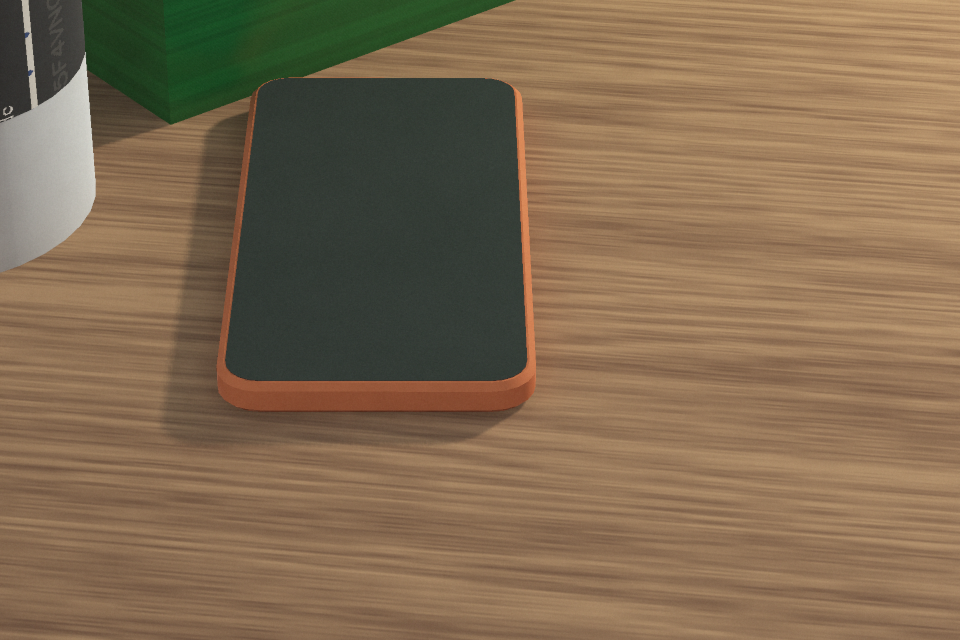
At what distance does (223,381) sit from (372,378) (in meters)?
0.033

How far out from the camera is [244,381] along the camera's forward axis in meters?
0.603

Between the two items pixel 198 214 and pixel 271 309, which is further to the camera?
pixel 198 214

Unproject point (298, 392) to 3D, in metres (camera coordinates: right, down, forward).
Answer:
(-0.040, 0.016, 0.602)

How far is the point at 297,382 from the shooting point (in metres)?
0.603

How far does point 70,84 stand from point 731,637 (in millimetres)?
223

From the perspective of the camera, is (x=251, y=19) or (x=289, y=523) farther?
(x=251, y=19)

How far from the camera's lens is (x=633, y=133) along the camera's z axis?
71.8cm

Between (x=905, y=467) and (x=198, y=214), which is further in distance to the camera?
(x=198, y=214)

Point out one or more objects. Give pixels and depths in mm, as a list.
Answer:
- phone (380,249): 651 mm

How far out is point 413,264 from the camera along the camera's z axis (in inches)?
25.39

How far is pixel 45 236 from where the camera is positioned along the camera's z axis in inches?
26.05

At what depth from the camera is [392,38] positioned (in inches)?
29.89

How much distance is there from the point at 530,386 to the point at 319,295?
5.8cm

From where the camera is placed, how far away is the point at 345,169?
683 mm

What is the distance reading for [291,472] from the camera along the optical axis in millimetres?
588

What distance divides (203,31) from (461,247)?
0.358 feet

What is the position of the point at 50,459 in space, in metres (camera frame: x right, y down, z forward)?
(-0.094, 0.030, 0.591)
